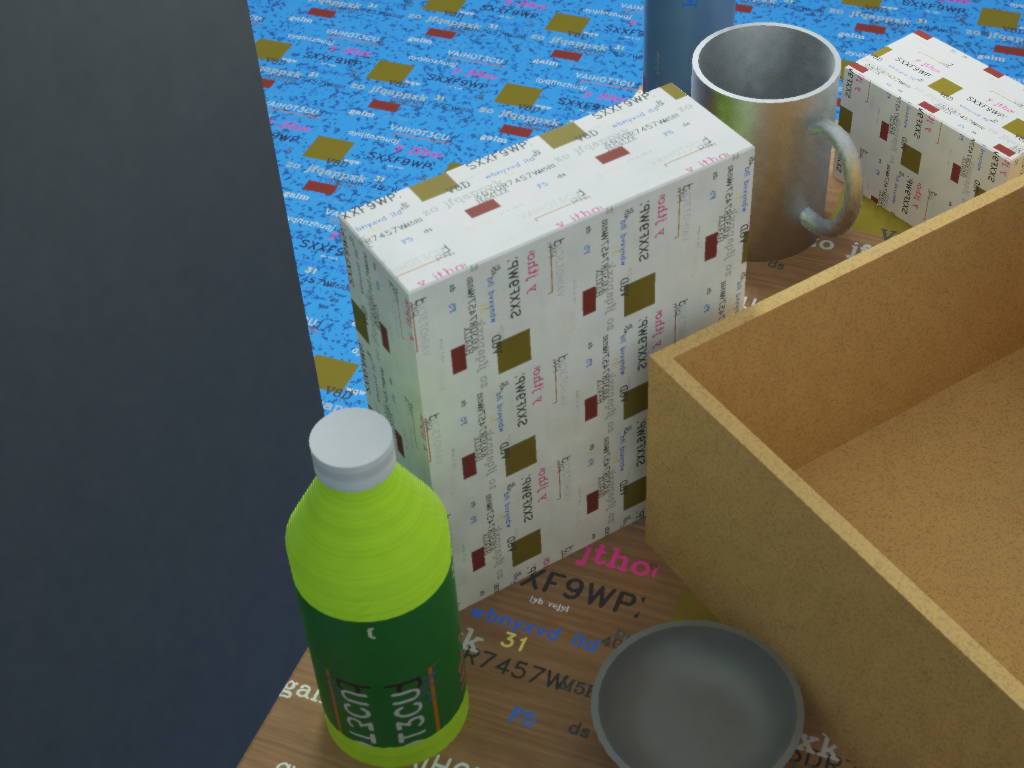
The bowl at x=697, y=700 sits 662 millimeters from the camera.
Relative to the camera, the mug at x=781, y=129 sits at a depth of 813 millimeters.
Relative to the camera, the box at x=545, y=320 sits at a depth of 620 millimeters.
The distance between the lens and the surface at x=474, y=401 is 626 millimeters.
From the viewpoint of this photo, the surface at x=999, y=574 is 704 millimeters away.
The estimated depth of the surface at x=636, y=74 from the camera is 2489 millimeters.
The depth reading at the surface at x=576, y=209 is 601 millimeters.
